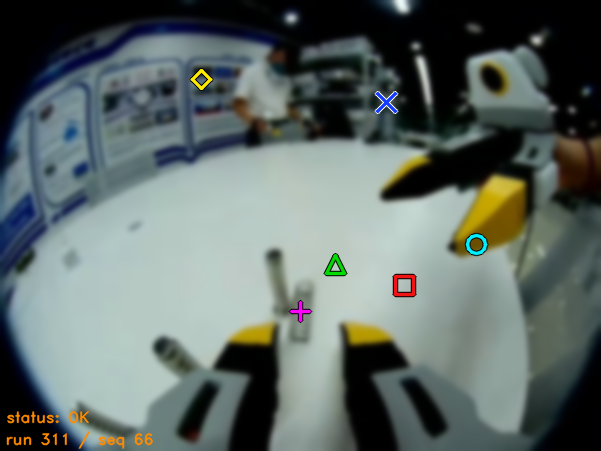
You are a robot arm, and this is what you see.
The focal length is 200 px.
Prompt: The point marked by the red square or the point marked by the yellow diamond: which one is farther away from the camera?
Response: the point marked by the yellow diamond

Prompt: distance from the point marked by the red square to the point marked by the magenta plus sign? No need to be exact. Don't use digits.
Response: ten centimetres

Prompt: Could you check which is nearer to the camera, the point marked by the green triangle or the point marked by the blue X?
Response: the point marked by the green triangle

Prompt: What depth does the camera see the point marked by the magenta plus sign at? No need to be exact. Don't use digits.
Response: fifteen centimetres

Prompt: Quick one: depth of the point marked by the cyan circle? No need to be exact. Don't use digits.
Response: six centimetres

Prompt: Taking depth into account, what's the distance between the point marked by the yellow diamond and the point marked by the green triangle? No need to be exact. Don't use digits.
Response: two hundred forty-eight centimetres

